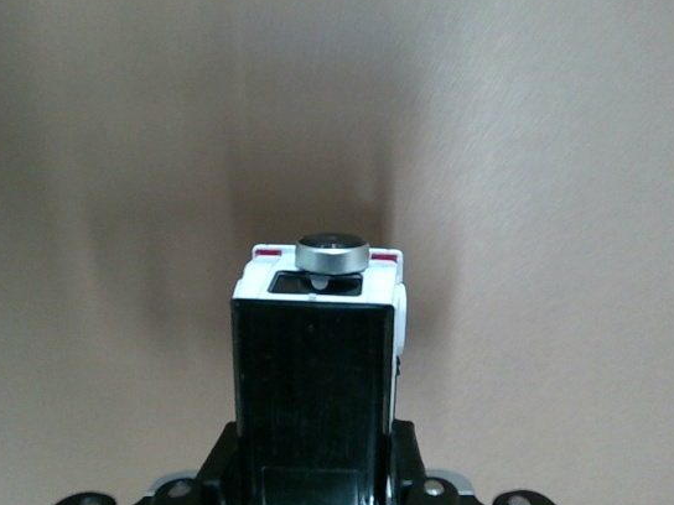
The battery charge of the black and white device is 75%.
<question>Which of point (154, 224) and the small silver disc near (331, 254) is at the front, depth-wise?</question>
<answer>The small silver disc near (331, 254)</answer>
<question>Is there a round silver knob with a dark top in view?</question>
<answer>Yes, there is a round silver knob with a dark top.</answer>
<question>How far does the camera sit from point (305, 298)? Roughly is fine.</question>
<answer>About 0.12 m</answer>
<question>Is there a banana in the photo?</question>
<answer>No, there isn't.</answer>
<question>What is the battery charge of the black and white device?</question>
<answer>75%</answer>
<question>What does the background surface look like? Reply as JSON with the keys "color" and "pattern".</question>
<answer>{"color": "beige", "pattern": "plain"}</answer>
